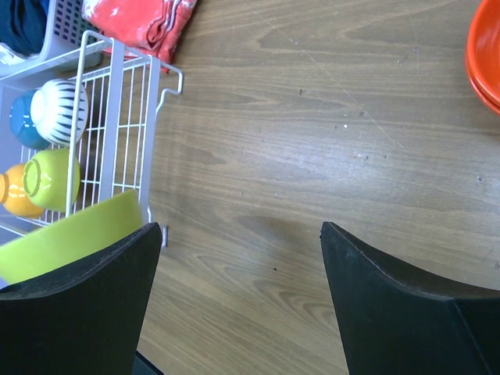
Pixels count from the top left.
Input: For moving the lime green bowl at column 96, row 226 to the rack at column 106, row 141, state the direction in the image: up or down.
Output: Up
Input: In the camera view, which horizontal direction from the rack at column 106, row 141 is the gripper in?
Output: Right
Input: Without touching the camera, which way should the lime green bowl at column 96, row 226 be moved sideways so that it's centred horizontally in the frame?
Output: Right
